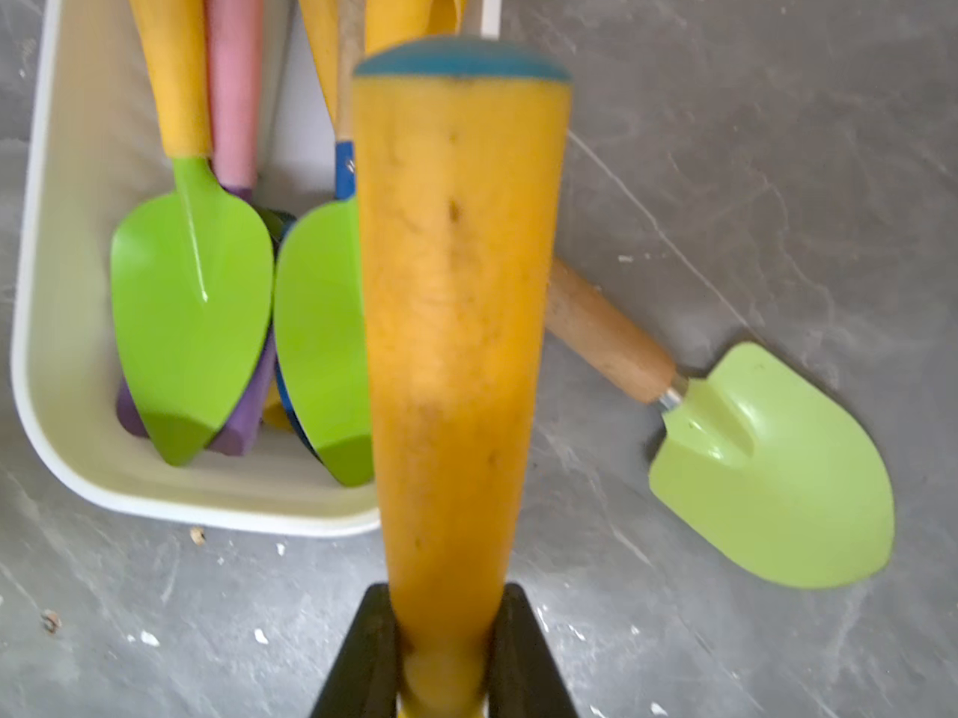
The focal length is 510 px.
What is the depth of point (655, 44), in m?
0.228
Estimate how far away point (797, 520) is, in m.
0.210
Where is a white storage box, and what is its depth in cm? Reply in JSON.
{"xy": [97, 163], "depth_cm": 20.3}
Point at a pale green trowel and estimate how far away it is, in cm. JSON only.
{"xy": [771, 472], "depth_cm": 21.3}
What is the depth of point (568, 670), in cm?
21.9
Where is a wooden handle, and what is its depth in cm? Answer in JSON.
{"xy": [586, 322], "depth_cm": 19.5}
